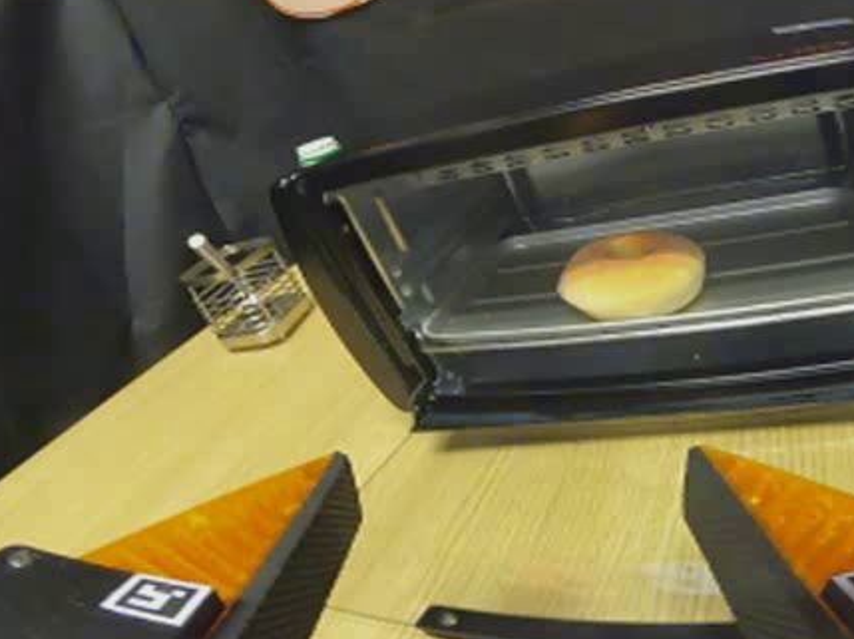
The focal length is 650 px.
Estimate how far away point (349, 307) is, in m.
0.31
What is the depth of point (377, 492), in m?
0.33
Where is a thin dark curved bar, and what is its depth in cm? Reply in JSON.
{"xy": [588, 638], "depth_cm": 18.3}
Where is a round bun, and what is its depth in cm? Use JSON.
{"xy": [632, 273], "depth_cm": 30.1}
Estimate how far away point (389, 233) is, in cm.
32.2
